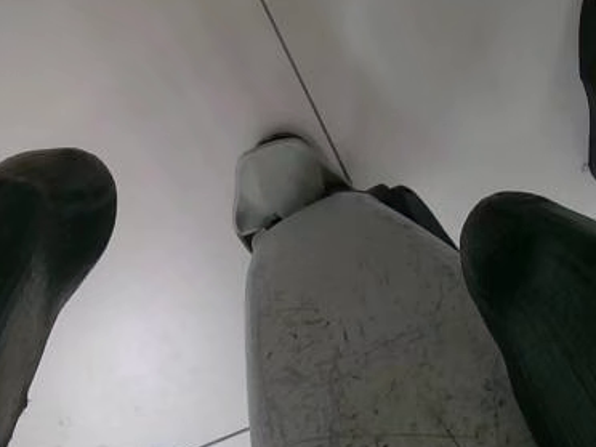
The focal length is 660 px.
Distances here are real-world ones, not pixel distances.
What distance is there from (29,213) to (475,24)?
1.790 ft

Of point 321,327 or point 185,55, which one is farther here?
point 185,55

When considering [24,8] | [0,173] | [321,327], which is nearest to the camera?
[0,173]

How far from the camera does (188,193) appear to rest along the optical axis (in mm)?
581

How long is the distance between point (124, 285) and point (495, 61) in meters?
0.388

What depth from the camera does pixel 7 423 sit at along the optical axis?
0.237ft

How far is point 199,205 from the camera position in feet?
1.915

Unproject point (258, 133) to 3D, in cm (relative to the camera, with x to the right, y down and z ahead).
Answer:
(-3.5, -7.9, 56.9)

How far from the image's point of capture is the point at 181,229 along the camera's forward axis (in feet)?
1.932

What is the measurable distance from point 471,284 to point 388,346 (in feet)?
0.109

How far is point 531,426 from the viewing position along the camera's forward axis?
9.7 cm

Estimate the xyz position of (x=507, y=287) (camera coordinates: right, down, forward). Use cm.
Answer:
(2.9, 0.9, 9.4)

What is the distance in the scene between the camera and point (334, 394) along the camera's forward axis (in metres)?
0.126

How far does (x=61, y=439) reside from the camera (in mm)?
643

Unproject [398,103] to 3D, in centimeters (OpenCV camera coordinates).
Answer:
(8.7, -10.5, 57.2)

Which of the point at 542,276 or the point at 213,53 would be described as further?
the point at 213,53

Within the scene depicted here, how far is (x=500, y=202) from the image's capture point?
0.321ft

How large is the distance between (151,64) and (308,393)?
473 mm

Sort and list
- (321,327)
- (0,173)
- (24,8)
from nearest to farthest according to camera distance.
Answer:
(0,173) < (321,327) < (24,8)

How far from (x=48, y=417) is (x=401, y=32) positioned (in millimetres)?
496

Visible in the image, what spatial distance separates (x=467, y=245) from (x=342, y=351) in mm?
46

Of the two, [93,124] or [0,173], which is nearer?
[0,173]

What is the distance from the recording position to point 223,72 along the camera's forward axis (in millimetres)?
558
